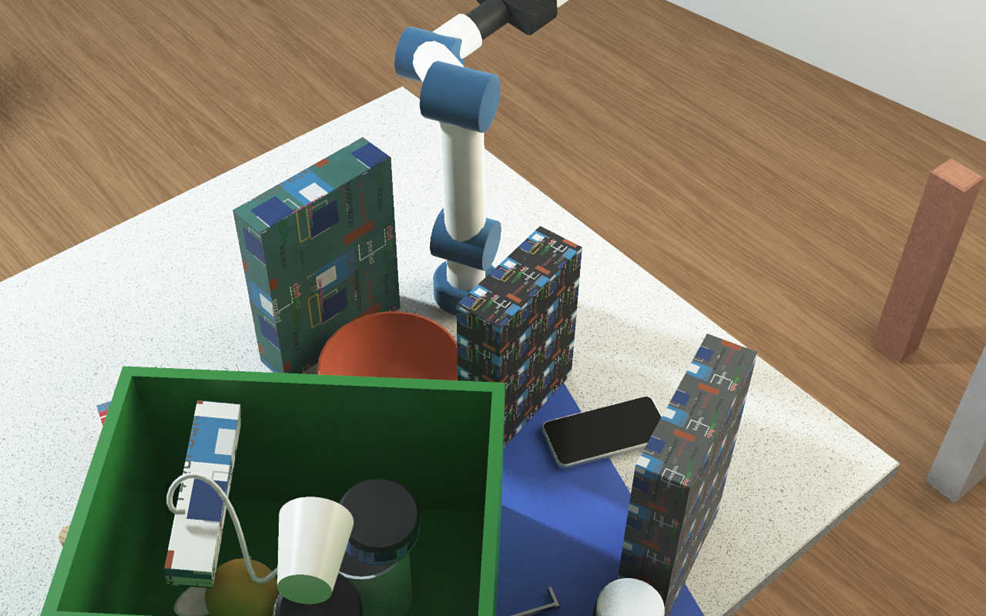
Q: the camera and pixel (126, 167) less than 200 centimetres apart? (Y/N)
A: N
Q: What's the range from the camera to the box at (685, 469)? Use cm.
A: about 115 centimetres
Q: Is the can at (381, 521) farther from the camera than the phone at (601, 432), or is it the other way around?
A: the phone
Q: Say how far pixel (390, 296) is from the phone at (601, 432). Use cm.
A: about 34 centimetres
Q: How far off is pixel (499, 346) from whoever took this picture? Use cm.
A: about 137 centimetres
Q: What's the camera's distance to pixel (443, 301)? Use cm.
A: about 166 centimetres
Q: how far away is pixel (849, 464) from the camera in this shot
Use cm.
A: about 151 centimetres
